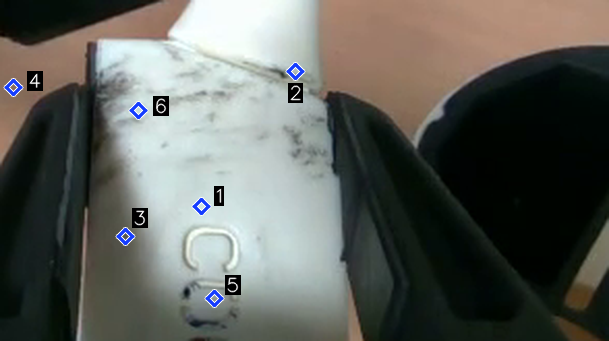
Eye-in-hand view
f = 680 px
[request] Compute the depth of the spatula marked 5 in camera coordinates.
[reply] 4.4 in
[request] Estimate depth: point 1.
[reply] 4.6 in
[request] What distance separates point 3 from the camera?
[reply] 4.5 in
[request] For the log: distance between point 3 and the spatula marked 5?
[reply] 0.7 in
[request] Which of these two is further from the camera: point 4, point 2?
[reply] point 4
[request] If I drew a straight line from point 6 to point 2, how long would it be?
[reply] 1.3 in
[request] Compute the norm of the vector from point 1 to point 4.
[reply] 22.8 in
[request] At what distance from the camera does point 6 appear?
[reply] 4.8 in
